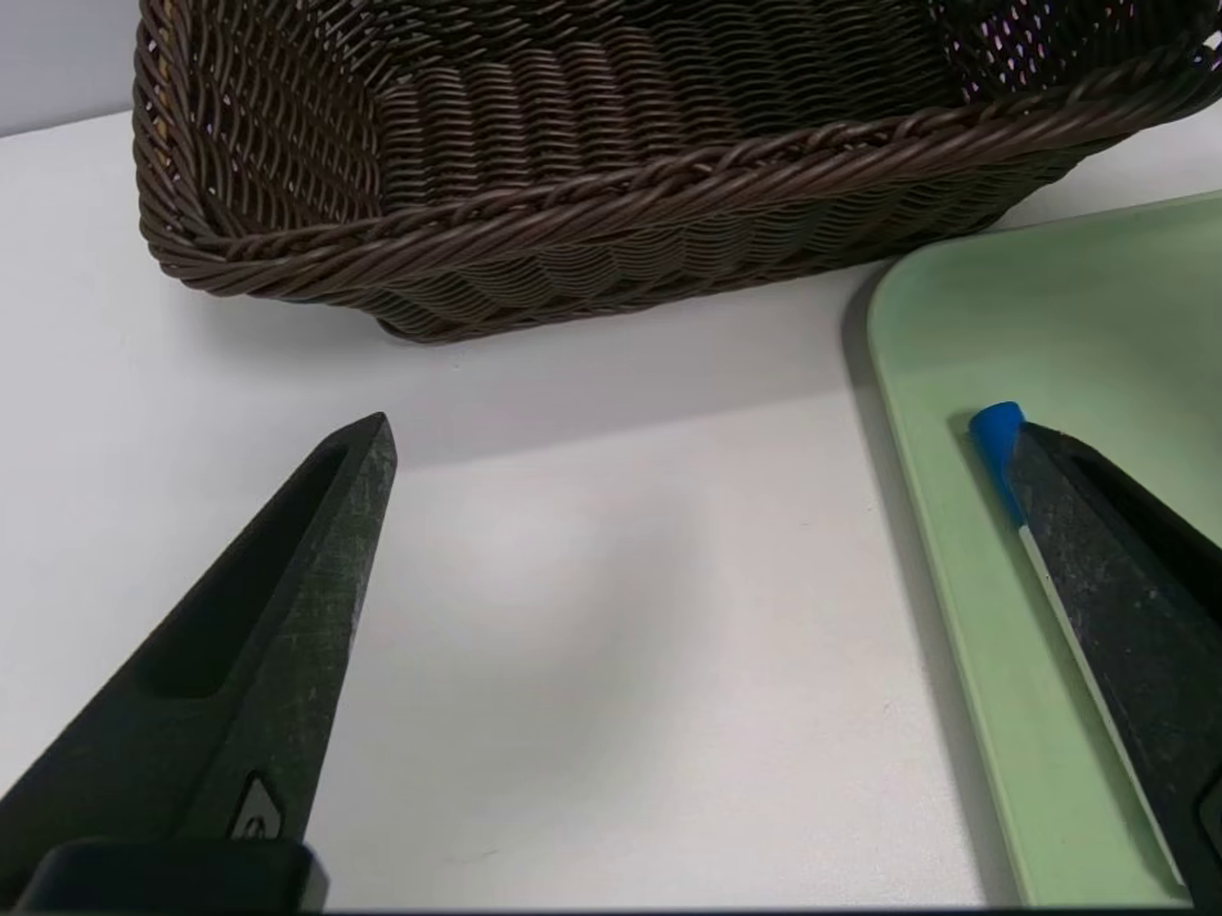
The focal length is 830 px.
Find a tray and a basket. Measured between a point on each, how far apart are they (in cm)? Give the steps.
Tray: at (1166, 323), depth: about 27.8 cm
Basket: at (585, 196), depth: about 20.9 cm
Gap across the image: about 19.3 cm
Depth gap = 27.8 - 20.9 = 6.9 cm
Straight-line distance = sqrt(gap across the image^2 + depth gap^2) = sqrt(19.3^2 + 6.9^2) = 20.5 cm
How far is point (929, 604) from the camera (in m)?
0.26
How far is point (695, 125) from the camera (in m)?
0.32
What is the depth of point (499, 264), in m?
0.24
